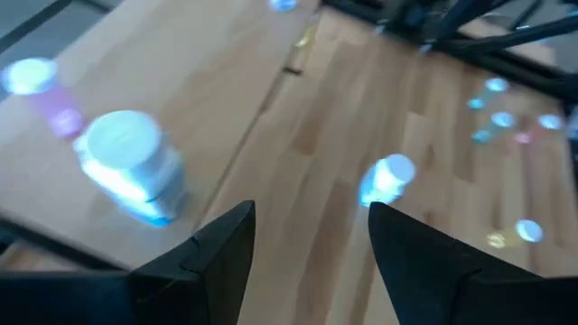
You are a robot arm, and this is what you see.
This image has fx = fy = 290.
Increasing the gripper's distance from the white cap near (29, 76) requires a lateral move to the right.
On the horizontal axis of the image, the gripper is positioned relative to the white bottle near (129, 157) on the right.
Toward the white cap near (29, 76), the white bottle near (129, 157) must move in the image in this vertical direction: up.
